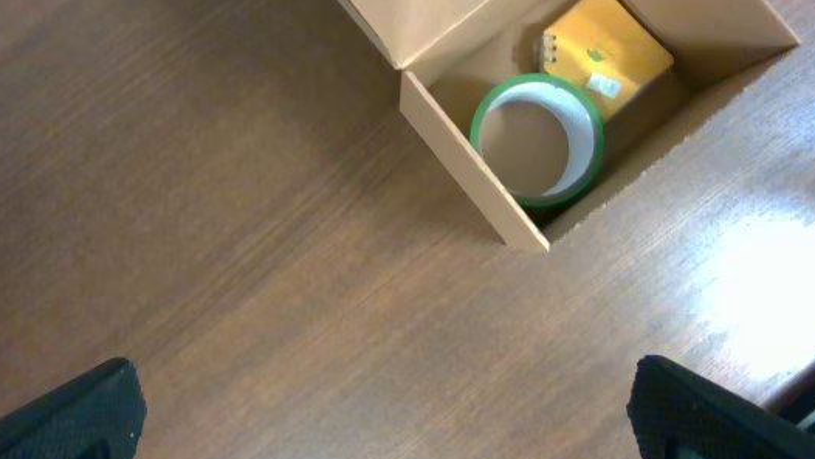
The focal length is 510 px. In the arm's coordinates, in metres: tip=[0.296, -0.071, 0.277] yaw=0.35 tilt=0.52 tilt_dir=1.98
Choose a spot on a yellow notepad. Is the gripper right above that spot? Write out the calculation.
Yellow notepad: pixel (600, 50)
Spot straight below the gripper: (405, 272)
Offset right in the image: about 0.140 m
Offset up in the image: about 0.163 m
Image right, in the arm's axes = (cos(yaw), sin(yaw)) = (cos(0.35), sin(0.35)) = (0.939, 0.343)
Image up, in the arm's axes = (-sin(yaw), cos(yaw)) = (-0.343, 0.939)
Move = offset right * image right + offset up * image up = 0.140 * (0.939, 0.343) + 0.163 * (-0.343, 0.939) = (0.076, 0.201) m
New position = tip + move = (0.296, -0.071) + (0.076, 0.201) = (0.372, 0.130) m
Length of the move = sqrt(0.076^2 + 0.201^2) = 0.215 m
Lined up (within 0.02 m)? 0.215 >= 0.02, so no
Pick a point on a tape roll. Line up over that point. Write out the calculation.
Tape roll: pixel (538, 89)
Spot straight below the gripper: (405, 272)
Offset right in the image: about 0.092 m
Offset up in the image: about 0.129 m
Image right, in the arm's axes = (cos(yaw), sin(yaw)) = (cos(0.35), sin(0.35)) = (0.939, 0.343)
Image up, in the arm's axes = (-sin(yaw), cos(yaw)) = (-0.343, 0.939)
Move = offset right * image right + offset up * image up = 0.092 * (0.939, 0.343) + 0.129 * (-0.343, 0.939) = (0.042, 0.153) m
New position = tip + move = (0.296, -0.071) + (0.042, 0.153) = (0.338, 0.082) m
Length of the move = sqrt(0.042^2 + 0.153^2) = 0.159 m
Lined up to begin with (within 0.02 m)? 0.159 >= 0.02, so no
